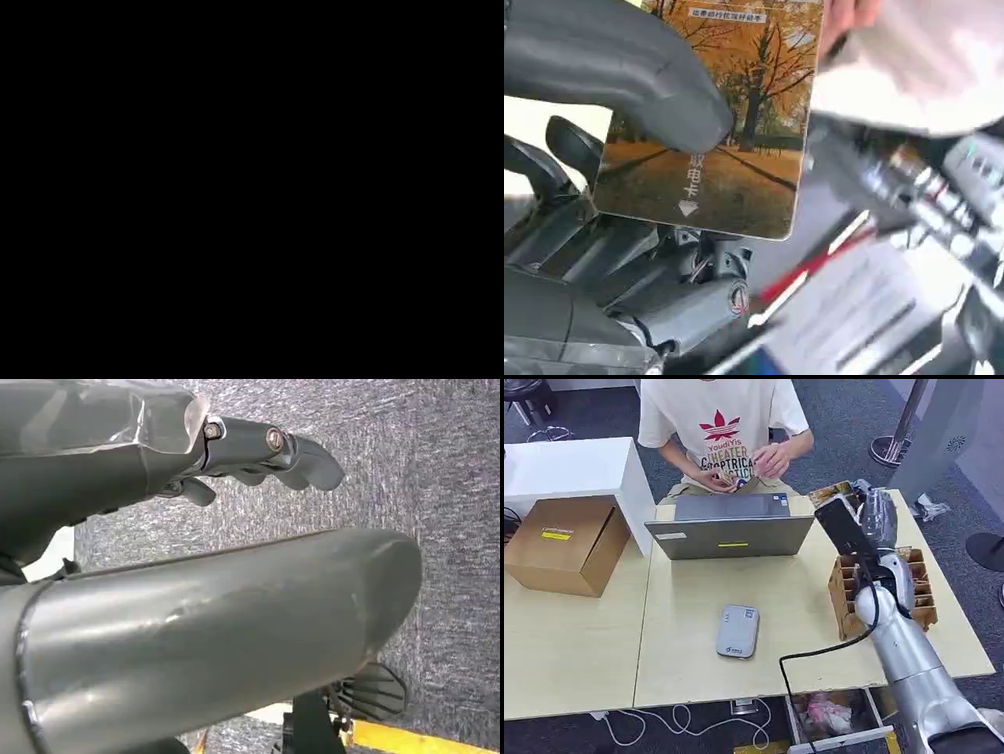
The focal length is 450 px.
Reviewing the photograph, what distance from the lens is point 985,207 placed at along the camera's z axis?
187.4 centimetres

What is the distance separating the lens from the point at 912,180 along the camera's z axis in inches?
80.44

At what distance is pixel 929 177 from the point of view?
6.546 ft

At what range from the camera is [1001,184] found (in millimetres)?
1824

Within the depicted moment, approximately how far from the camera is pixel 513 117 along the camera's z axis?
48.9cm

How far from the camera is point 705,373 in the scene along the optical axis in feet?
3.802
